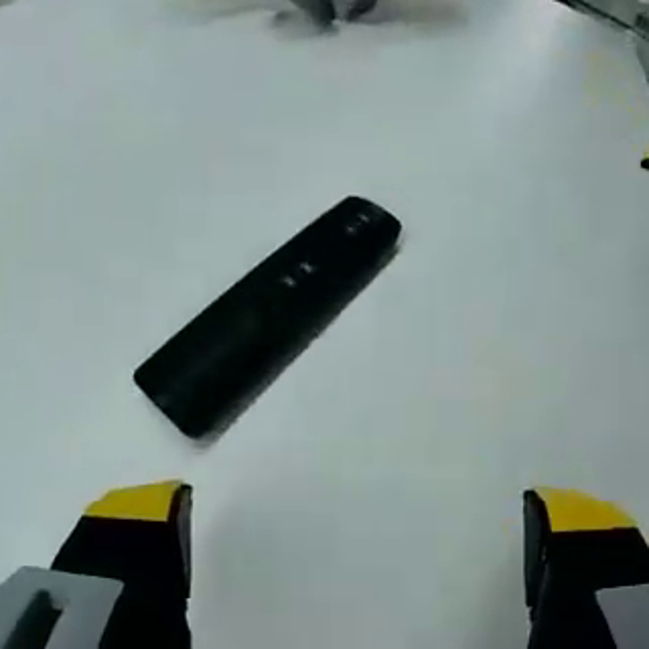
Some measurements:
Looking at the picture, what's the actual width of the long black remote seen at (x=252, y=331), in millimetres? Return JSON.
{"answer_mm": 39}
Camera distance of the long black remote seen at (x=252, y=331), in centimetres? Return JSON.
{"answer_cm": 17.2}
